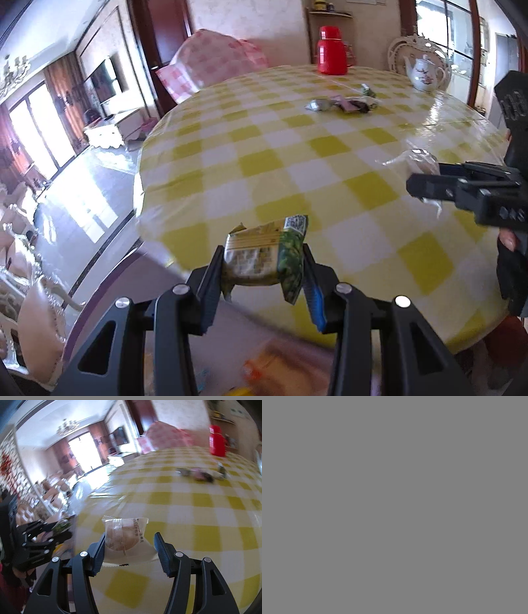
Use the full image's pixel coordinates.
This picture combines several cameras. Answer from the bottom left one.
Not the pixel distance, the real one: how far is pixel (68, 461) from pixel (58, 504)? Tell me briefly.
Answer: distance from pixel (68, 461) to pixel (58, 504) is roughly 11.1 feet
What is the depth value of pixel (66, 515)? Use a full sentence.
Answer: Relative to the camera, pixel (66, 515) sits at a depth of 4.1 feet.
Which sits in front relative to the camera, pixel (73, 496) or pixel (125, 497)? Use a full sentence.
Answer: When pixel (73, 496) and pixel (125, 497) are compared by distance to the camera, the closer is pixel (125, 497).
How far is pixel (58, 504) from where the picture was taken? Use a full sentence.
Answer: From the viewpoint of this photo, pixel (58, 504) is 5.9 feet away.
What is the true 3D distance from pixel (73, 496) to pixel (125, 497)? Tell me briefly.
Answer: The straight-line distance between pixel (73, 496) and pixel (125, 497) is 10.5 feet.
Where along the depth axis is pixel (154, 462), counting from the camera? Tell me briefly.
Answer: Measured from the camera, pixel (154, 462) is 1.7 feet away.
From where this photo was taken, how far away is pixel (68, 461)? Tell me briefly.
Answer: Pixel (68, 461) is at a depth of 12.6 feet.
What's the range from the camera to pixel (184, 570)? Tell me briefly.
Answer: Pixel (184, 570) is at a depth of 0.2 feet.
